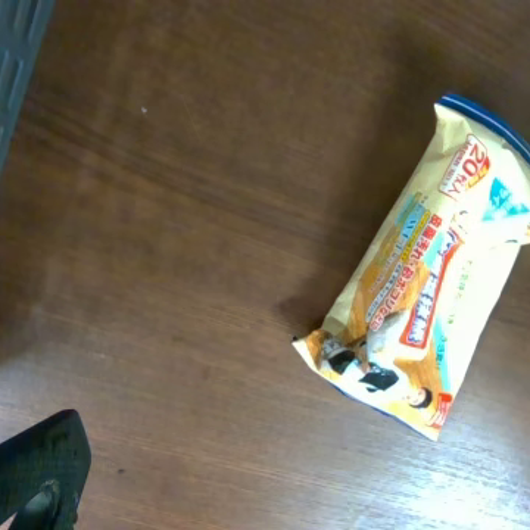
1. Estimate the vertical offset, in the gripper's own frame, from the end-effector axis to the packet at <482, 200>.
2.6 cm down
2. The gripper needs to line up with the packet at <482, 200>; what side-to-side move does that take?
10.1 cm to the right
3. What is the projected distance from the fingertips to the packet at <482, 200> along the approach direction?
About 22.4 cm
